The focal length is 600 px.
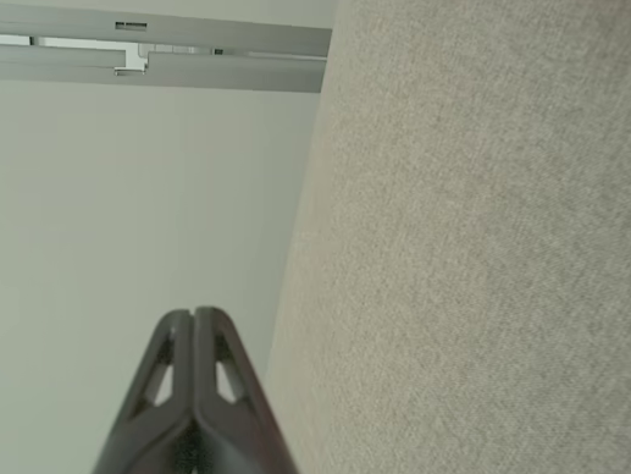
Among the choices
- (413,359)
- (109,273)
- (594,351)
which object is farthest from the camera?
(109,273)

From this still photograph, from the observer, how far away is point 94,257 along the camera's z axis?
2.437 feet

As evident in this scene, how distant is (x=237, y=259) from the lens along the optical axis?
0.815 metres

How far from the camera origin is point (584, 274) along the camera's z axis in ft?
0.605

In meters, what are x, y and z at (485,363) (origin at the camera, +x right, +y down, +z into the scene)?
(0.056, 0.043, 0.220)

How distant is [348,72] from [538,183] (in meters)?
0.181

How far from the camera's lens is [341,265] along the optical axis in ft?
1.131

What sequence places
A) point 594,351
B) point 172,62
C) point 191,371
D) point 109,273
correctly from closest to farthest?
point 191,371
point 594,351
point 172,62
point 109,273

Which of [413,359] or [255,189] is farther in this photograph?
[255,189]

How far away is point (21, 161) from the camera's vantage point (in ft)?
2.147

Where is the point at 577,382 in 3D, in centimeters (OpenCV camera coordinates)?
(7.1, 4.1, 18.4)

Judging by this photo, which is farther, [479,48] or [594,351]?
[479,48]

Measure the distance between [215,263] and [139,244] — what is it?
0.108m

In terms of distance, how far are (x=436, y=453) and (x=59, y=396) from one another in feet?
2.397

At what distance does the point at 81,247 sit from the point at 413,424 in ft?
1.908

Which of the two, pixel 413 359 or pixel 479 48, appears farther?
pixel 413 359

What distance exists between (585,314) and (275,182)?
0.619m

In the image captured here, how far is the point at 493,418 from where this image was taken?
21.6 centimetres

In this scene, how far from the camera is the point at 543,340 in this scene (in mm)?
197

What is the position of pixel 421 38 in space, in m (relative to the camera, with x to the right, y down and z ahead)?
(0.042, -0.083, 0.274)

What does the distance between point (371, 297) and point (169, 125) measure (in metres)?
0.475

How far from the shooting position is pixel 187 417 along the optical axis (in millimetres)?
77

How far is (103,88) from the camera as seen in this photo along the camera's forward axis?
0.657 metres
